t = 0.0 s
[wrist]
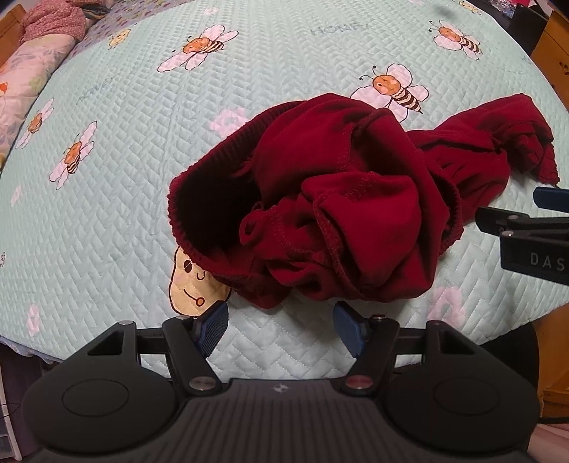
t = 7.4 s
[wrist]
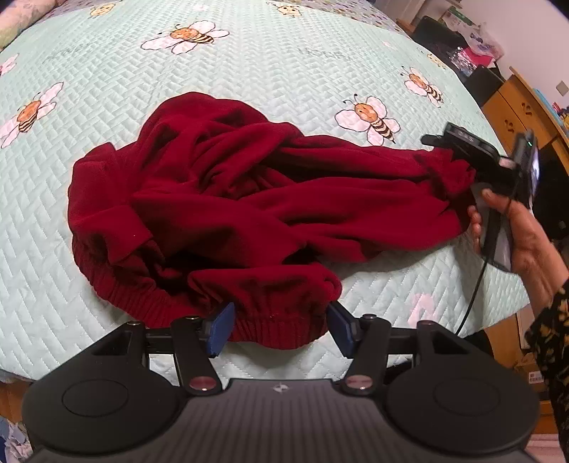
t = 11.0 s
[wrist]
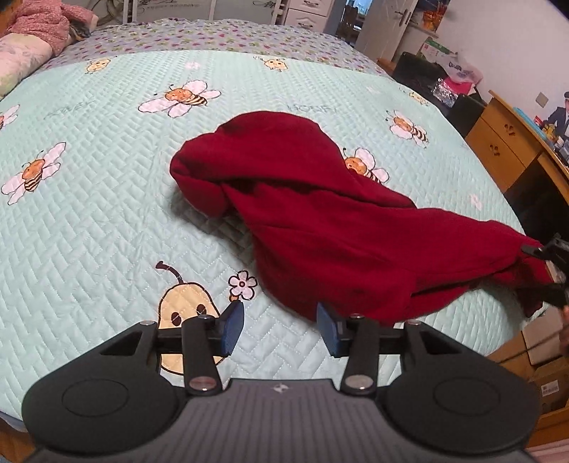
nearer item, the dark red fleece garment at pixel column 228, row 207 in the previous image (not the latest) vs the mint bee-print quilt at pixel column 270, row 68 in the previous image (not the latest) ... the dark red fleece garment
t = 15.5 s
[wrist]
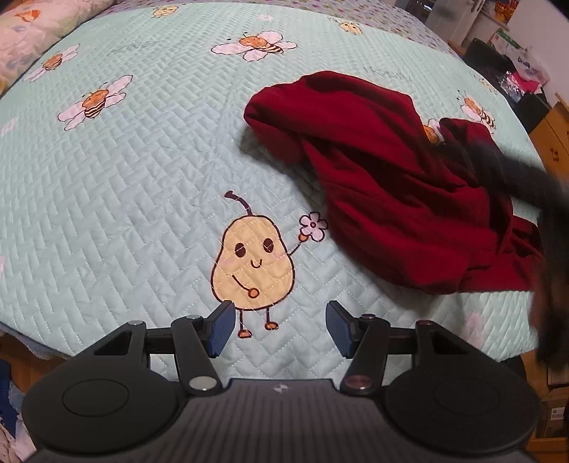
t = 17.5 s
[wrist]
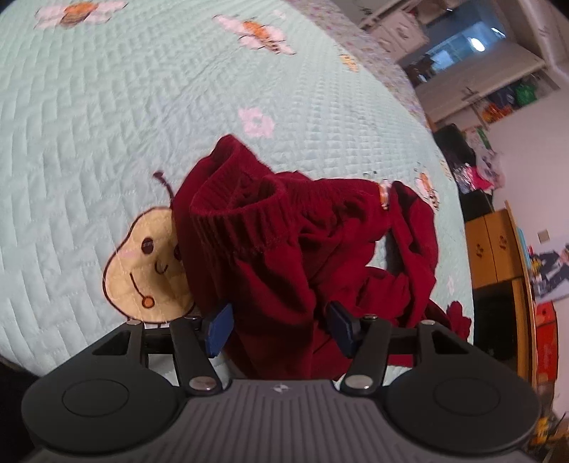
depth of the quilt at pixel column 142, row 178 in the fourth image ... 25.1 cm
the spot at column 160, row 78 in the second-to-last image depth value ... 33.4 cm
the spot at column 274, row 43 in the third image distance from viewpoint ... 83.0 cm
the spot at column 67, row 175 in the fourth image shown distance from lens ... 23.9 cm
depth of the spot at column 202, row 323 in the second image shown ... 10.2 cm
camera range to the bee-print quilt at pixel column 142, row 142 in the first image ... 33.3 cm
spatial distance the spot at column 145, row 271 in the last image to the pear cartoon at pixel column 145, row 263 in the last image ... 0.5 cm
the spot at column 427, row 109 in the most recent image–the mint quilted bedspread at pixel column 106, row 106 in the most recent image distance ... 298.7 cm
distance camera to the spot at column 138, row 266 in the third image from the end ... 24.4 cm
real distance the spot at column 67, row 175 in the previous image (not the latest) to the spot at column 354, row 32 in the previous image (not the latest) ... 73.9 cm
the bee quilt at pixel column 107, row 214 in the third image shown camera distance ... 26.9 cm
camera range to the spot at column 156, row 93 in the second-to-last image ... 31.6 cm
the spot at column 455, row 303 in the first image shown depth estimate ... 21.6 cm
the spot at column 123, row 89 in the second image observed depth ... 27.9 cm
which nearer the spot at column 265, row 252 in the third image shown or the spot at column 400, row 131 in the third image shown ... the spot at column 265, row 252 in the third image shown
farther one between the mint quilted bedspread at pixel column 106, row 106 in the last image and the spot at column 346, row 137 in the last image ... the spot at column 346, row 137 in the last image
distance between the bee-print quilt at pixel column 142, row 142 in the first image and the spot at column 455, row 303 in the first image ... 44.6 cm
